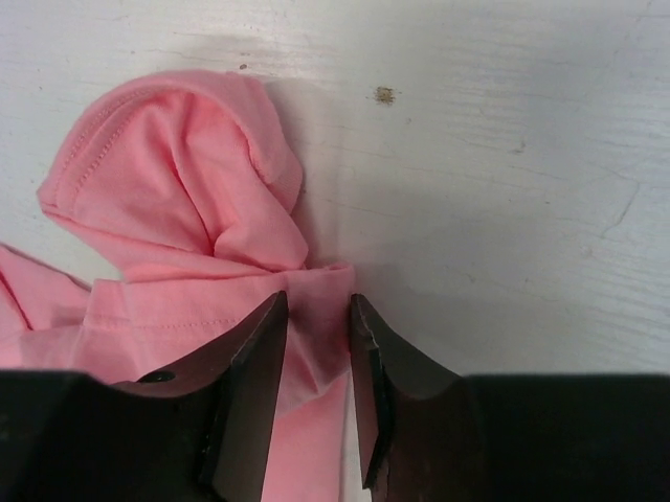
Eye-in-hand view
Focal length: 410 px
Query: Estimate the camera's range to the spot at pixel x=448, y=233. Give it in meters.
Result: 0.131m.
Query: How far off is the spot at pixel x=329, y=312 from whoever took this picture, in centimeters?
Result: 14.9cm.
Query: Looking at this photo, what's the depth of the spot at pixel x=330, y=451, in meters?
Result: 0.180m.
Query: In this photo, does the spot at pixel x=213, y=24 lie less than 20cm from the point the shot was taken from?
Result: Yes.
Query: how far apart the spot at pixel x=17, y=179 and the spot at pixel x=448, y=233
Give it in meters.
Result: 0.245m.
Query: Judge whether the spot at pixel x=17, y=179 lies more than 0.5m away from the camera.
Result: No.
